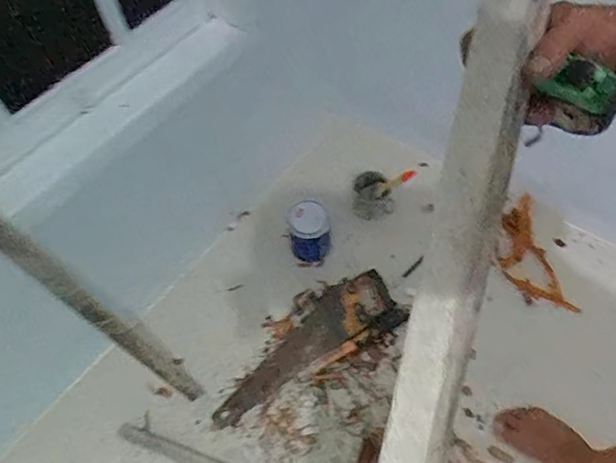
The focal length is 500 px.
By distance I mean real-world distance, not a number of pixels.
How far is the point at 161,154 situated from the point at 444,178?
0.738 m

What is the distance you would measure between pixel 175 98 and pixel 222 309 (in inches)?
21.54

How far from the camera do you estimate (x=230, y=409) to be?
1083 millimetres

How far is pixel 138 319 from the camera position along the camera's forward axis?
114.9cm

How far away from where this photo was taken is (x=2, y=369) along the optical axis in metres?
0.971

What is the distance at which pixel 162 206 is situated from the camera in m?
1.160

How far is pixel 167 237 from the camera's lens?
124.9cm

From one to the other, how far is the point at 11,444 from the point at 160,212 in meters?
0.574

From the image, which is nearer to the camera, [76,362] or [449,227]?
[76,362]

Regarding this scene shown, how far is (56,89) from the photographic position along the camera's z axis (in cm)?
81.3

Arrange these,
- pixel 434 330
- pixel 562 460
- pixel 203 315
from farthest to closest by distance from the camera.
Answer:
pixel 203 315 → pixel 562 460 → pixel 434 330

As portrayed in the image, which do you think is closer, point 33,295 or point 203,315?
point 33,295

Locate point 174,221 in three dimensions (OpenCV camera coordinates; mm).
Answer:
(-330, -24, 1236)

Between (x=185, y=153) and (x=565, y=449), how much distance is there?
100.4cm

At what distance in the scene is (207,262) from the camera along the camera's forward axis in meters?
1.214

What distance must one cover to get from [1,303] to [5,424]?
12.81 inches

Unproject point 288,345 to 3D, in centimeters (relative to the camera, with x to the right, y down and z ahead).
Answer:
(-4.4, 26.4, 116.0)

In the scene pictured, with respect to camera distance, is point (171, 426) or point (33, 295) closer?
point (33, 295)

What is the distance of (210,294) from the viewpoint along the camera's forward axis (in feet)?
4.050

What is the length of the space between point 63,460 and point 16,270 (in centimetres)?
46.0

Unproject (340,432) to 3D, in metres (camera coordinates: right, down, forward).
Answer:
(0.069, 0.422, 1.051)

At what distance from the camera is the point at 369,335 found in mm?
1166

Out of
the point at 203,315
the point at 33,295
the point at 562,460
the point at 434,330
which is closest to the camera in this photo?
the point at 434,330
